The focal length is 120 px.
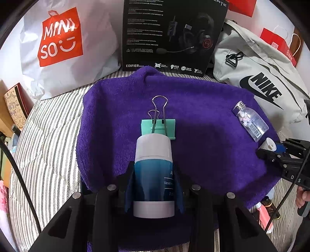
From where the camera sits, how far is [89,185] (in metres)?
0.083

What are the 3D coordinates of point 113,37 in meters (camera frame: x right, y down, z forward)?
(-0.076, -0.186, 0.161)

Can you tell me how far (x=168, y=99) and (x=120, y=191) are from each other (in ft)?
0.519

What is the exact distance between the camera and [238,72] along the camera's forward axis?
209mm

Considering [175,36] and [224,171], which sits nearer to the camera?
[224,171]

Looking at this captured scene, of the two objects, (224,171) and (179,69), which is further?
(179,69)

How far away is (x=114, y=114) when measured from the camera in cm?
15.9

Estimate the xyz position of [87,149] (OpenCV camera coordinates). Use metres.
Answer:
(-0.063, 0.014, 0.100)

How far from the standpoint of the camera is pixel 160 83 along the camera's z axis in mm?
177

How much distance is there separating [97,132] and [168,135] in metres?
0.083

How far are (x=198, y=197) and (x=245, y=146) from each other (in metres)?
0.159

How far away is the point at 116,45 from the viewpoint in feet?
0.607

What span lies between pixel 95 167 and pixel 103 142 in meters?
0.035

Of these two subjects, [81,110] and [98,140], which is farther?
[81,110]

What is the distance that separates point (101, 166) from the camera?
0.110 metres

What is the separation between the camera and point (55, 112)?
0.162 m

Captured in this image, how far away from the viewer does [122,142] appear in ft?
0.466
